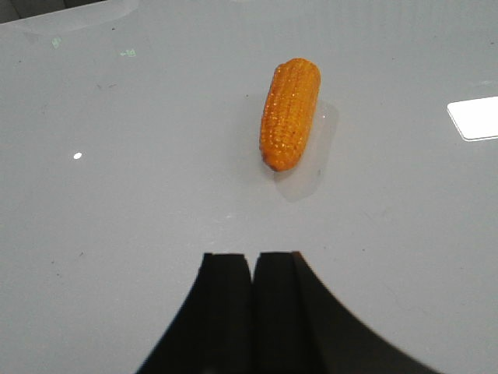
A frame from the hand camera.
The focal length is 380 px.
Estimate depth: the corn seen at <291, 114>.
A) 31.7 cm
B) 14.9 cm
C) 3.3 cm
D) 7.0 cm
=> A
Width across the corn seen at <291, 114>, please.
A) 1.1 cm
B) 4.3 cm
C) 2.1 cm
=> B
